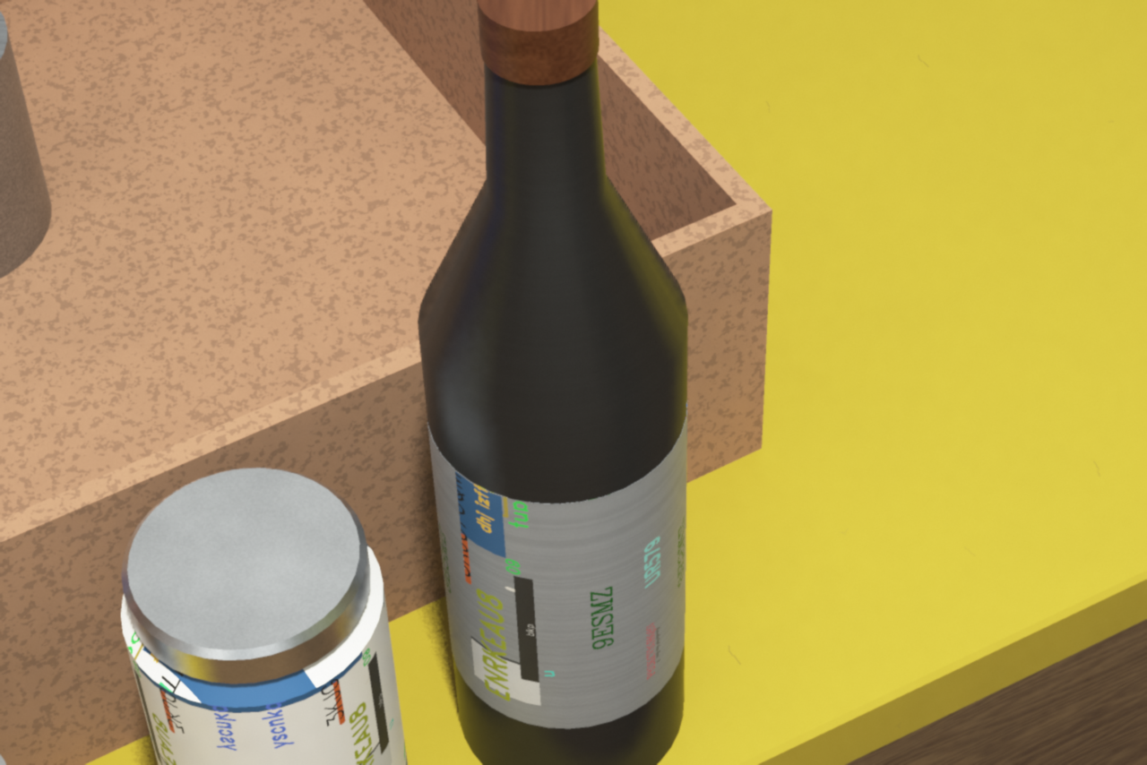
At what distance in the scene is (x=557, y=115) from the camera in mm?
615

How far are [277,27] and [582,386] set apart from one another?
45.6cm

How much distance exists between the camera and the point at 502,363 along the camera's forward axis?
0.659 meters

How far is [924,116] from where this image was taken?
40.22 inches

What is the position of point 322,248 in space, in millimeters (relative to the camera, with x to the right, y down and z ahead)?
(-100, -53, 974)

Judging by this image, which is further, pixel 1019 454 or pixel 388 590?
pixel 1019 454

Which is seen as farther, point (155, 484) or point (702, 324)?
point (702, 324)

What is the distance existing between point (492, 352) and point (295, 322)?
300mm

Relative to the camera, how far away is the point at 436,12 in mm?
1001

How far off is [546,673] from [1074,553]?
8.62 inches

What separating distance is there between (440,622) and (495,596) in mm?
124

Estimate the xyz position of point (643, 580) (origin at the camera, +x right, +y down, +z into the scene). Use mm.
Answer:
(21, 59, 730)

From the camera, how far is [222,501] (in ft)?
2.322

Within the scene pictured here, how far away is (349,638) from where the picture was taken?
0.694m

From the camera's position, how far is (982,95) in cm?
103.0

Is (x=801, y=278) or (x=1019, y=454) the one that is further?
(x=801, y=278)

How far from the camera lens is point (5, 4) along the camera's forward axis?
3.558 ft
